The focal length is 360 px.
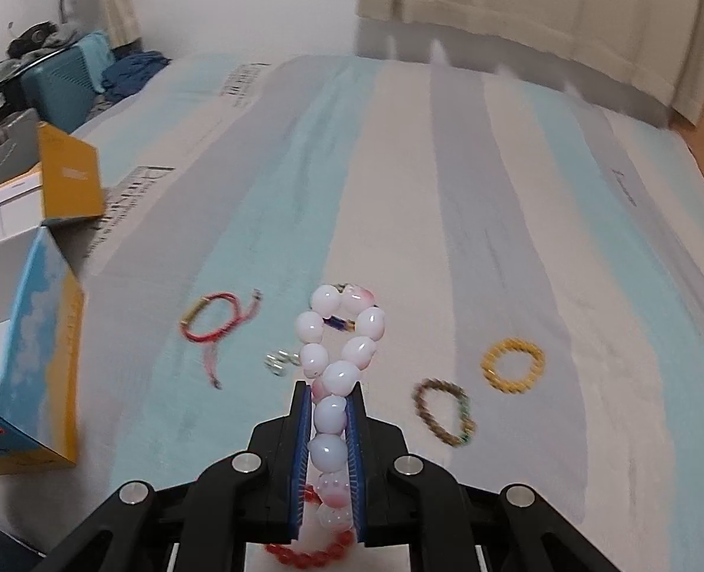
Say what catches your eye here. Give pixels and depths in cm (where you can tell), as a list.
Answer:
- pink-white bead bracelet [339, 345]
- box [39, 334]: 24.5 cm

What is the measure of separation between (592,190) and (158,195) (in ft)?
2.736

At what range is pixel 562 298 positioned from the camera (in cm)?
41.1

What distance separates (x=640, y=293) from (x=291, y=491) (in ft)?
1.905

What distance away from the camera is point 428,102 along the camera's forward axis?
0.808 meters

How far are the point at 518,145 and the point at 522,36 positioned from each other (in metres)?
0.455

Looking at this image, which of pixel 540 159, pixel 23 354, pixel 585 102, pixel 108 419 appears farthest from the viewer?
pixel 585 102

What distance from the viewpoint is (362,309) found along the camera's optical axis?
0.447 feet

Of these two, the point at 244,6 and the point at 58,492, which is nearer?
the point at 58,492

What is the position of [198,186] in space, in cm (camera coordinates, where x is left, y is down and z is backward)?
(24.9, -16.7, -54.5)

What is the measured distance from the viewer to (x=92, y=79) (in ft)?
2.767

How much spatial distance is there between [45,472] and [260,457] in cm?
35.0

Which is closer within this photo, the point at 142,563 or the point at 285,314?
the point at 142,563

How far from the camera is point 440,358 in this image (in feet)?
1.134

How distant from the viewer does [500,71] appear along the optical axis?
0.992 meters

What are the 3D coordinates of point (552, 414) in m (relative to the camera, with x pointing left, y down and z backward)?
(-0.202, 0.124, -0.306)

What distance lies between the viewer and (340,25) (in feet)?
3.140

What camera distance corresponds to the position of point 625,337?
14.59 inches
